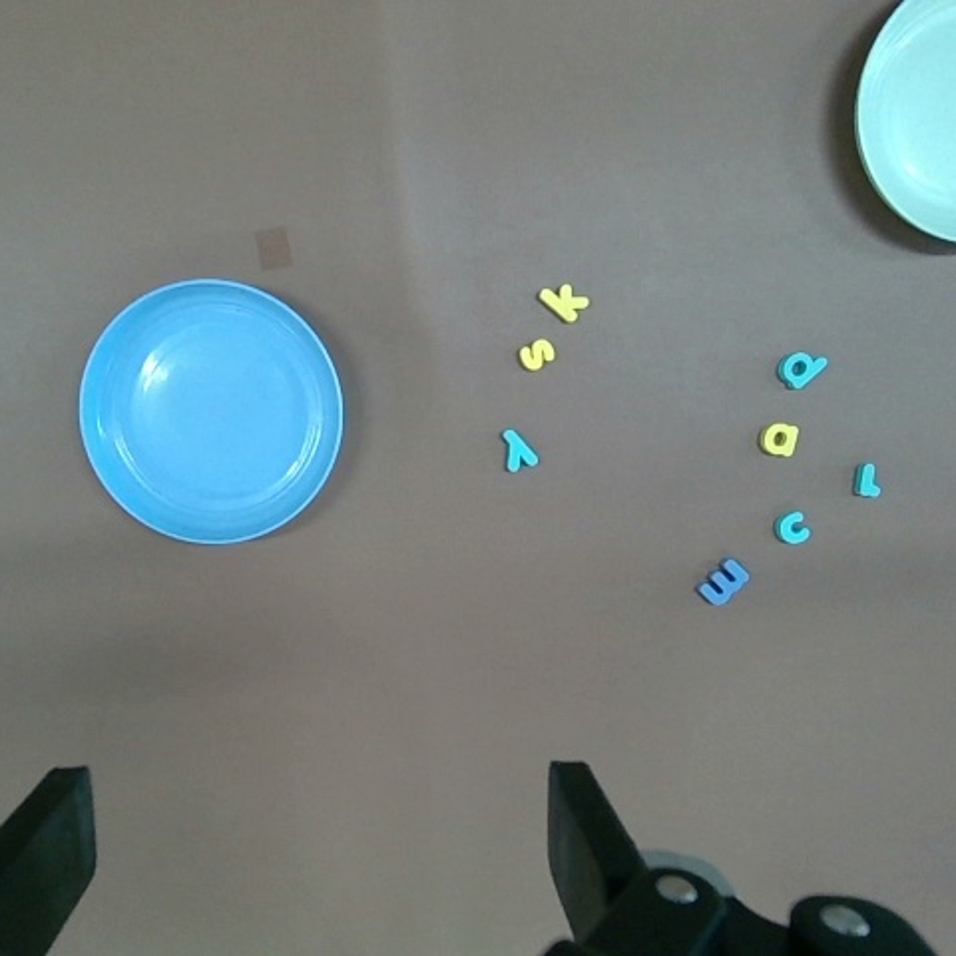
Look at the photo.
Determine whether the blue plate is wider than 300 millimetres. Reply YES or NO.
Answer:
NO
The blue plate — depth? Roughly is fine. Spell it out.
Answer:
Five hundred ninety-five millimetres
